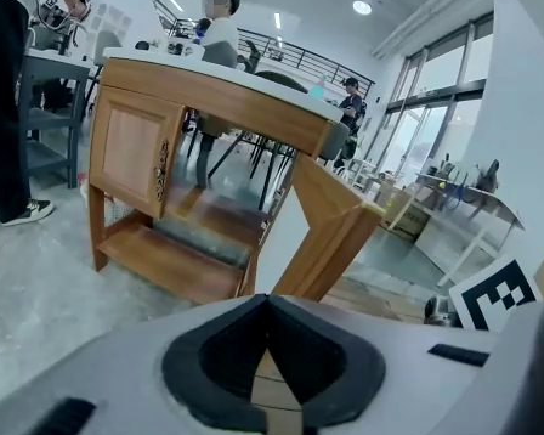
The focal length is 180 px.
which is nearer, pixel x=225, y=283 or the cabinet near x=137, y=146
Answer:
cabinet near x=137, y=146
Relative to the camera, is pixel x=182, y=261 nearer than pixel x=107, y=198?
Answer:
No.
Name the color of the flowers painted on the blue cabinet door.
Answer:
The door is brown wood, with no painted flowers.
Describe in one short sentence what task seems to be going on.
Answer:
A gripper seems to be approaching a wooden cabinet to open or close its doors.
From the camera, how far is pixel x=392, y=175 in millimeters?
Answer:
2341
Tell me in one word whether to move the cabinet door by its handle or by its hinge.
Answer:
Handle
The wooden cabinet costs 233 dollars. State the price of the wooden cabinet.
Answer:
233 dollars
